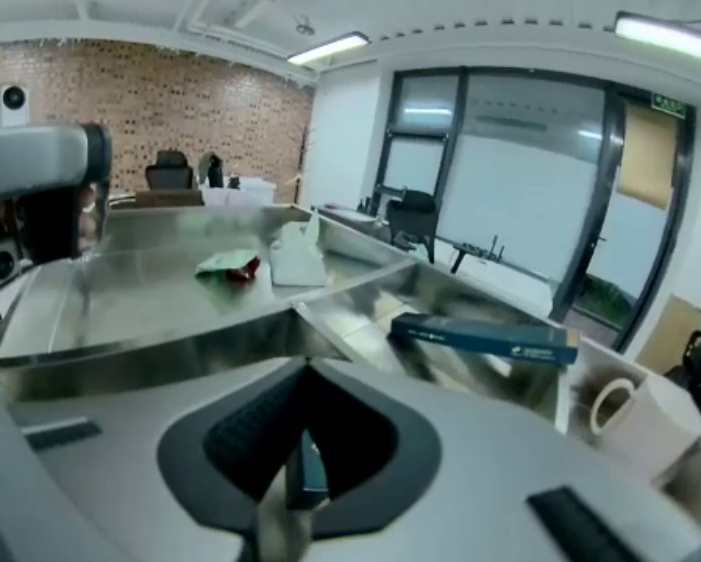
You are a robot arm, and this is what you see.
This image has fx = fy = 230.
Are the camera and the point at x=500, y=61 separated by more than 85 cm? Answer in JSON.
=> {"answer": true}
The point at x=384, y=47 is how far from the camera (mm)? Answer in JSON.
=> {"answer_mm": 2065}
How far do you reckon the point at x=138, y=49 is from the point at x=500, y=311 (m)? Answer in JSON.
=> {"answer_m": 3.914}
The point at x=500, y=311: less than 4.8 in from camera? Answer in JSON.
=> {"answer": false}
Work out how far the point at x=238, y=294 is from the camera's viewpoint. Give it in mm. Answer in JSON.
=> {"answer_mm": 330}
